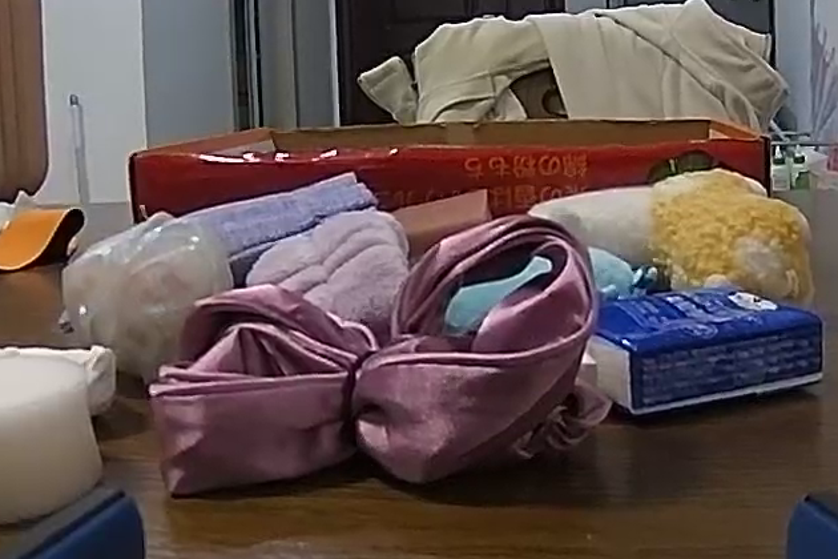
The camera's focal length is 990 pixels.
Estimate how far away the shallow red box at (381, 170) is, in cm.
50.1
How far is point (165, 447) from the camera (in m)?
0.246
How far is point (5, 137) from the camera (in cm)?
78.9
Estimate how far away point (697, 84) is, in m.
1.316
